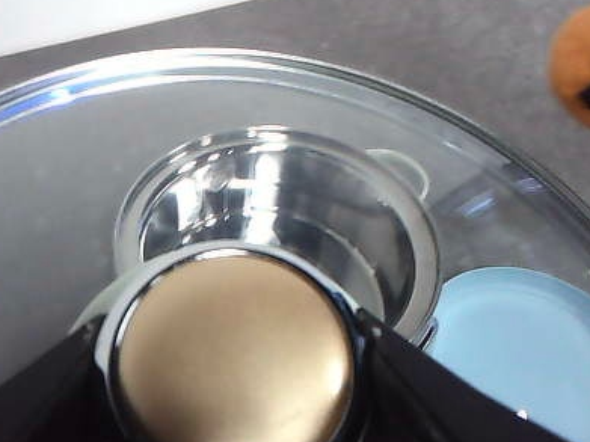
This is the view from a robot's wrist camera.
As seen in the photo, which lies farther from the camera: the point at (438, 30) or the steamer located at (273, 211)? Of the point at (438, 30) and the steamer located at (273, 211), the more distant from the viewpoint is the point at (438, 30).
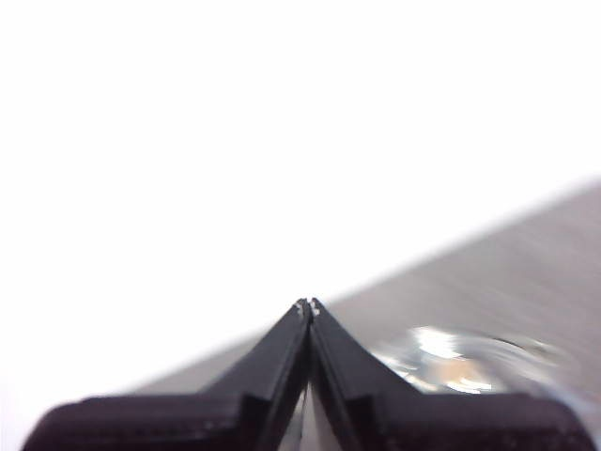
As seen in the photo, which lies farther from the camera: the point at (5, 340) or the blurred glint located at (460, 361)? Of the point at (5, 340) and the blurred glint located at (460, 361), the more distant from the viewpoint is the point at (5, 340).
